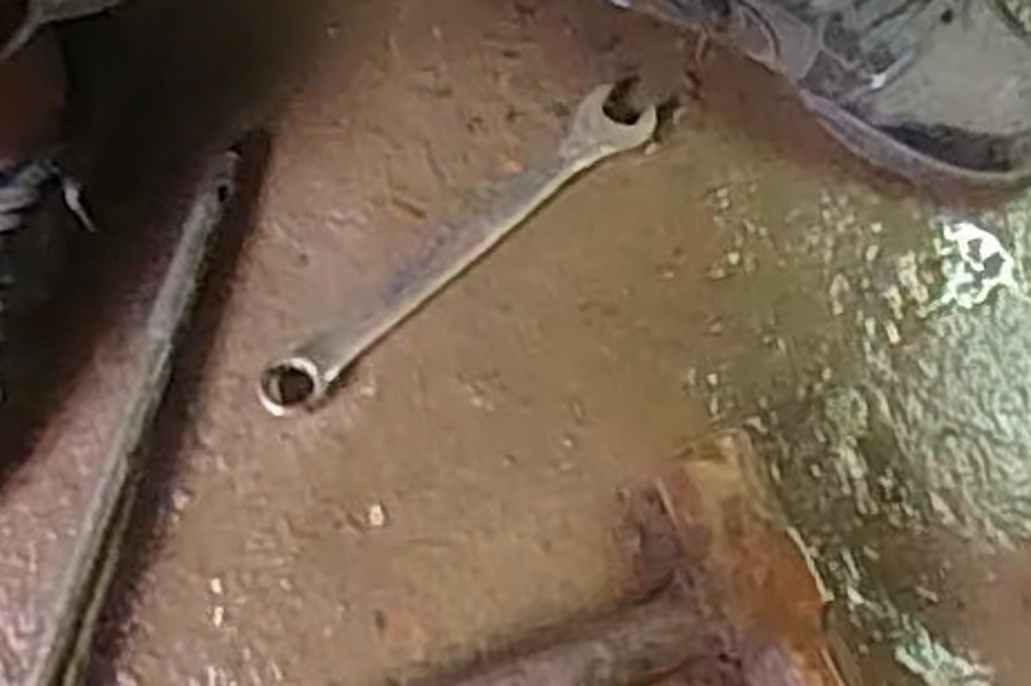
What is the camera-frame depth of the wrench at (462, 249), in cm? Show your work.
Opposite edges: (260, 406), (647, 100)
Physical size across the view ~ 23.0 cm
Size in pixels = sqrt((647 - 260)**2 + (406 - 100)**2) = 493 px
Focal length ~ 1370 px
Distance from the camera = focal length * physical size / size in pixels = 1370 * 23.0 / 493 = 63.9 cm
